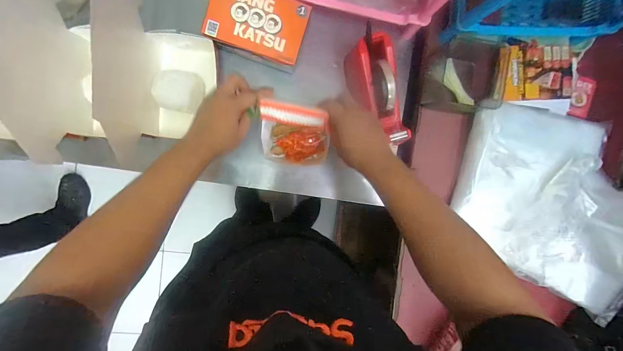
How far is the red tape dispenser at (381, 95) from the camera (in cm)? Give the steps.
Edge pixels: (371, 32), (394, 145)
Actual size ≈ 20.9 cm
Apparent size = √((394 - 371)² + (145 - 32)²) = 115 px
Focal length ≈ 280 px
Distance from the camera = focal length · actual size / apparent size = 280 · 20.9 / 115 = 50.9 cm
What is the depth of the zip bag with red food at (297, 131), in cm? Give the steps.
Edge pixels: (260, 131), (328, 131)
Actual size ≈ 11.8 cm
Apparent size = 328 - 260 = 68 px
Distance from the camera = focal length · actual size / apparent size = 280 · 11.8 / 68 = 48.6 cm
